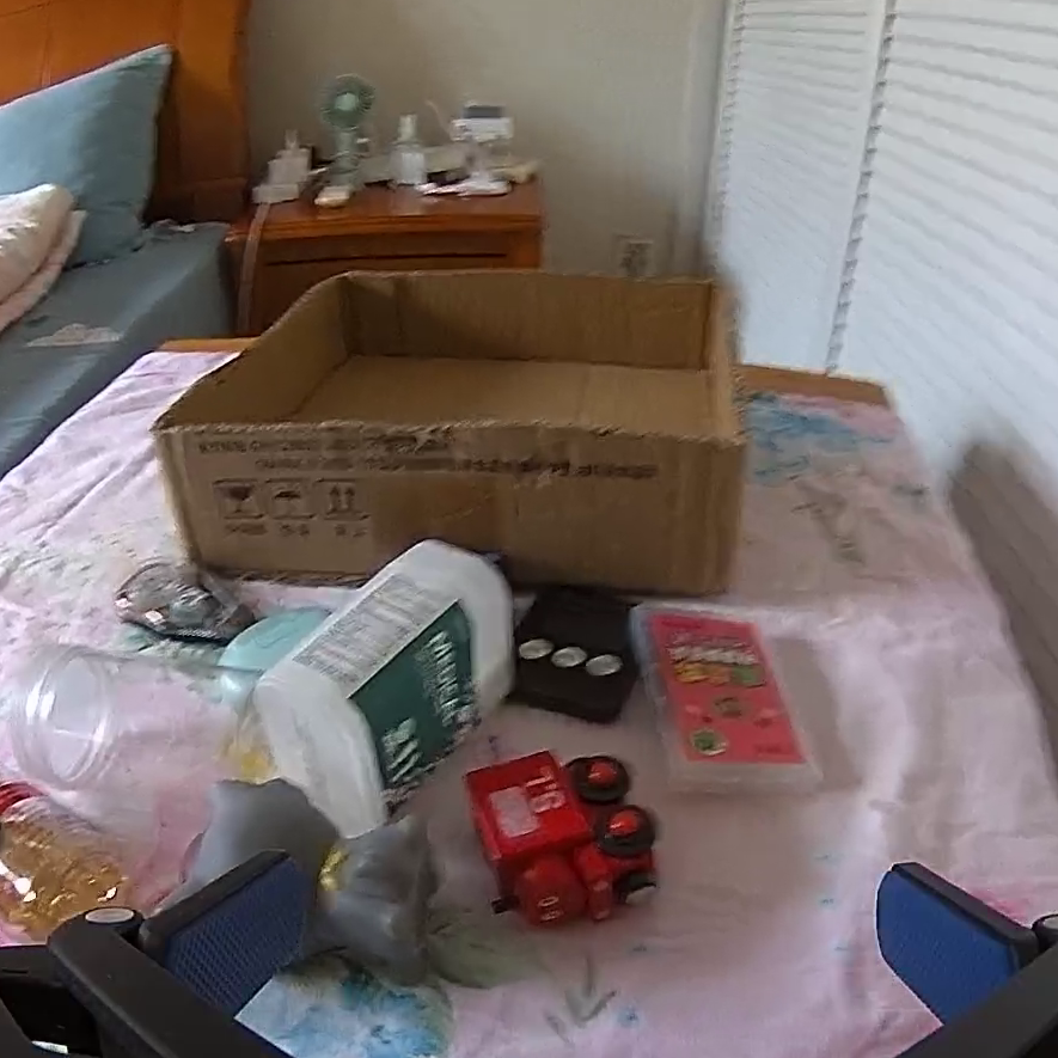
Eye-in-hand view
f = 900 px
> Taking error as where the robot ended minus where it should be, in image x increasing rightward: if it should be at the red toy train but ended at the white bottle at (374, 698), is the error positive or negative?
Negative.
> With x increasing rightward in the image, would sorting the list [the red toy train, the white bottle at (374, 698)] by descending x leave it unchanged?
Yes.
